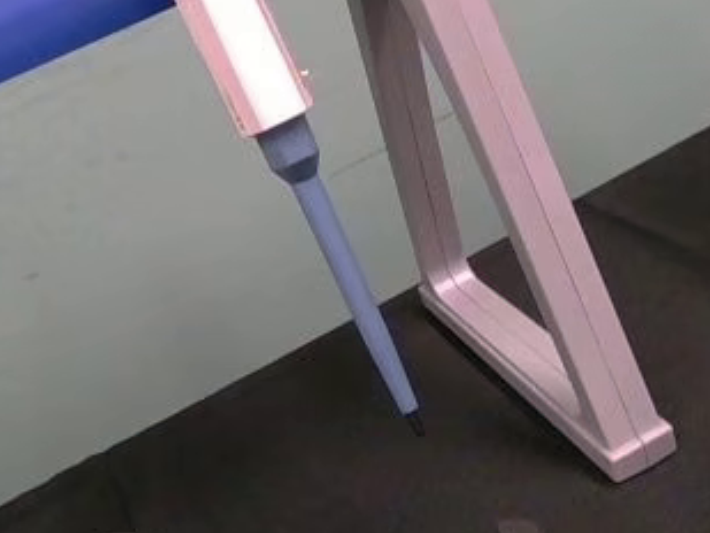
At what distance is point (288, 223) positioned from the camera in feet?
2.40

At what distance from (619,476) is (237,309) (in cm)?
47.5

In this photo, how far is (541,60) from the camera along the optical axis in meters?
0.79

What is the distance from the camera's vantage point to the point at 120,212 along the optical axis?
685 mm

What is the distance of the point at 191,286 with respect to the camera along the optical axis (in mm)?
727

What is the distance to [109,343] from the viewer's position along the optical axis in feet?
2.37

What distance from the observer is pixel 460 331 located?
39.7cm

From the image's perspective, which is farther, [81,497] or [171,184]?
[171,184]

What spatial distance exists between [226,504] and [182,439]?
0.06 m

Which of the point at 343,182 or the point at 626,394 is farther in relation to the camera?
the point at 343,182

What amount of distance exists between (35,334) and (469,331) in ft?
1.40

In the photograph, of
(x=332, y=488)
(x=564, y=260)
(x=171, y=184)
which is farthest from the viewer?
(x=171, y=184)

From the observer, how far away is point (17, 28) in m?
0.26

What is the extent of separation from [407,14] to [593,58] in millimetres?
544

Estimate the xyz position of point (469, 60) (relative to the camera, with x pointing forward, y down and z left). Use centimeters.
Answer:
(28.1, -6.3, -3.5)

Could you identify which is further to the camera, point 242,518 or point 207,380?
point 207,380

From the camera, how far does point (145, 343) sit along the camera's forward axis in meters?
0.73

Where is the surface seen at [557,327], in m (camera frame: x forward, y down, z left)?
(0.296, 0.019, -0.063)

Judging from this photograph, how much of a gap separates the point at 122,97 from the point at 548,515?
46.1 cm

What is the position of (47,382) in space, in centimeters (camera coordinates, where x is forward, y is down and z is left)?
(71.3, 9.2, 24.5)

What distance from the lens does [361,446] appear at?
372mm

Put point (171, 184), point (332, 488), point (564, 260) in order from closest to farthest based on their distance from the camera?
1. point (564, 260)
2. point (332, 488)
3. point (171, 184)

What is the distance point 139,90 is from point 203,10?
1.427 ft
